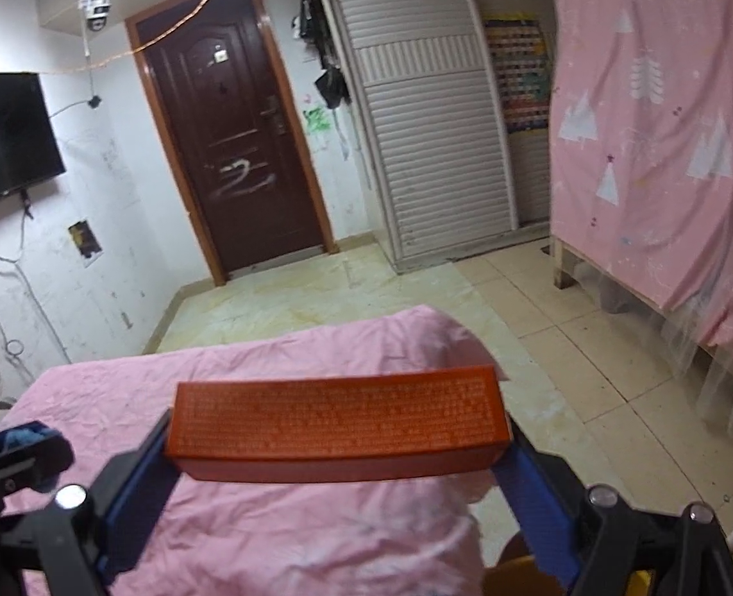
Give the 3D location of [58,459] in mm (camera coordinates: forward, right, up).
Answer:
(125, -136, -71)

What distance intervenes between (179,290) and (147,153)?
3.321 ft

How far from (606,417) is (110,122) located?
9.824 ft

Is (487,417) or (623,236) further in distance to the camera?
(623,236)

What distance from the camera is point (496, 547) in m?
0.798

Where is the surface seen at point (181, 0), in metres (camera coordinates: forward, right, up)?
(1.767, -1.114, 1.908)

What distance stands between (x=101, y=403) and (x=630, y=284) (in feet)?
4.833

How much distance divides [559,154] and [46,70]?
2.493 m

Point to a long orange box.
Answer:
(337, 423)

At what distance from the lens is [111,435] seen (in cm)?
31.4

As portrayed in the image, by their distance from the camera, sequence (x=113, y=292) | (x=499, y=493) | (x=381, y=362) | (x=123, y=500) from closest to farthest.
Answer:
1. (x=123, y=500)
2. (x=381, y=362)
3. (x=499, y=493)
4. (x=113, y=292)

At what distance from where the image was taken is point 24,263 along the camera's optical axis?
1.097 meters

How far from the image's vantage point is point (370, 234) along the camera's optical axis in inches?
105.97

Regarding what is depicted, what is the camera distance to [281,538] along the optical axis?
192 mm

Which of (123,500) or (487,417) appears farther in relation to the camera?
(487,417)

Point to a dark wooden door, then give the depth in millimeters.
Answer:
[235, 147], 2333 millimeters

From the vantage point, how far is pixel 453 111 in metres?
1.829

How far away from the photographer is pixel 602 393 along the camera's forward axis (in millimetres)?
1118

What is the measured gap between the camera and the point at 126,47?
1.820 meters
